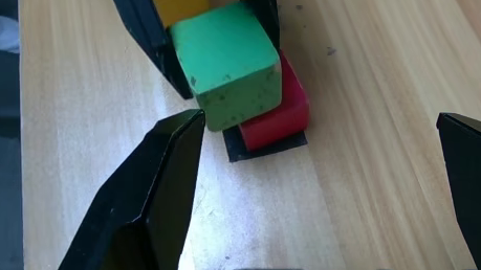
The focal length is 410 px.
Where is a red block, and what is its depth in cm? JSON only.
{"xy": [286, 120], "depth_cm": 23.7}
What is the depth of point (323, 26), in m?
0.30
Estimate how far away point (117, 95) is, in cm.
27.1
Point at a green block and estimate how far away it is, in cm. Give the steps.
Location: (227, 58)
Edge pixels: (208, 11), (254, 116)
Apparent size = √((254 − 208)² + (116 − 11)²) = 115 px
True size ≈ 5.7 cm
Depth = focal length × true size / apparent size = 410 × 5.7 / 115 = 20.3 cm
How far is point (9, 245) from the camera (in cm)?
89.6
